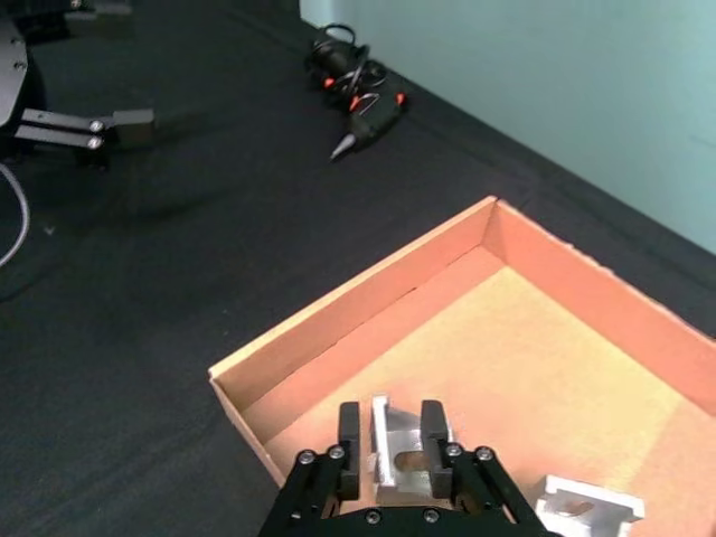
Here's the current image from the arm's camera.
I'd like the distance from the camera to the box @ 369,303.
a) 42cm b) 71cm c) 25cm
c) 25cm
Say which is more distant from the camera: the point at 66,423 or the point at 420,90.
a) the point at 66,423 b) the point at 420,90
b) the point at 420,90
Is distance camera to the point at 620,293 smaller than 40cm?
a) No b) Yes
b) Yes
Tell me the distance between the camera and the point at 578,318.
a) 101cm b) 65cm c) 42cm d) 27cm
d) 27cm
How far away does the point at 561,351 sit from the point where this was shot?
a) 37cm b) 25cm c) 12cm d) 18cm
b) 25cm
